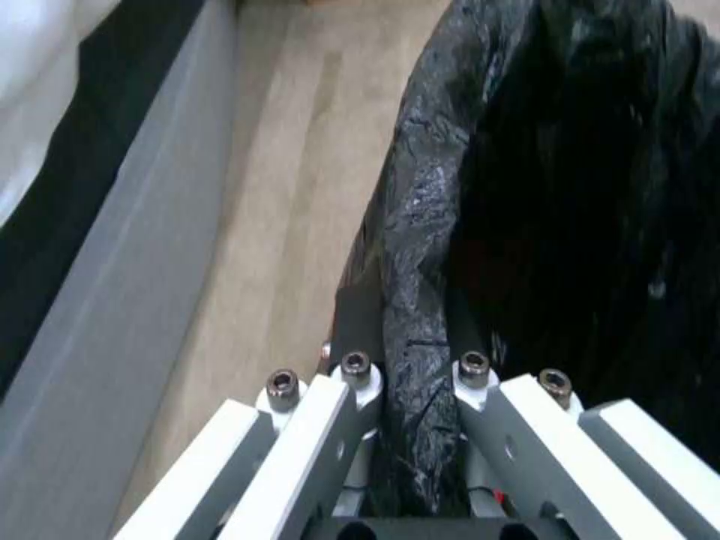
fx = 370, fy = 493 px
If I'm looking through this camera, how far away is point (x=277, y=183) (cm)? Looks like 70 centimeters.
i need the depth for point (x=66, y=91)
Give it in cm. It's 36 centimeters away.
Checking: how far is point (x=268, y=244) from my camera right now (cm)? Maybe 63 centimeters.
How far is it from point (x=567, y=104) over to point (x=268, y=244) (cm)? About 53 centimeters, straight-line.
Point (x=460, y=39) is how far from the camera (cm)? I'd say 13 centimeters.
